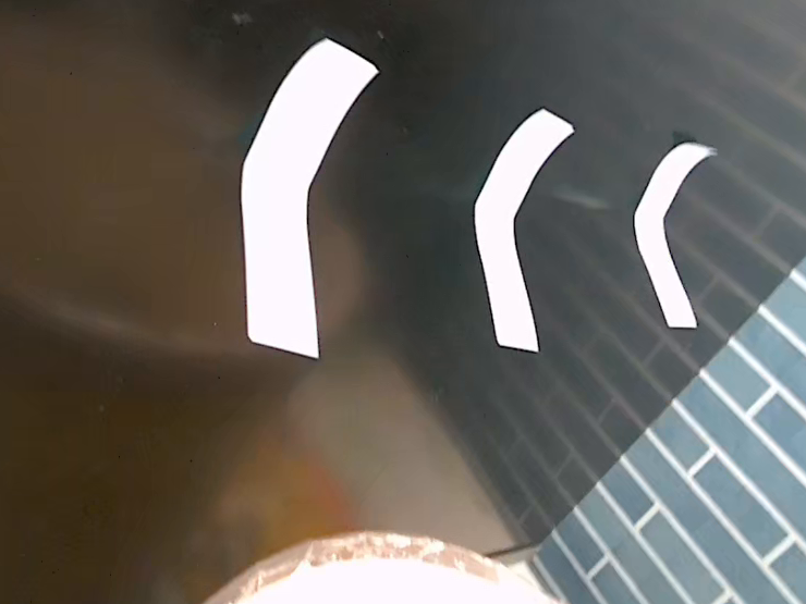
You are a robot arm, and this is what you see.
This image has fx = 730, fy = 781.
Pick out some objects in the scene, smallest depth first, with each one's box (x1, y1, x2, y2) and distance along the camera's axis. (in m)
- white curved strip: [474, 109, 574, 352]; 0.233 m
- white curved strip: [633, 143, 713, 329]; 0.284 m

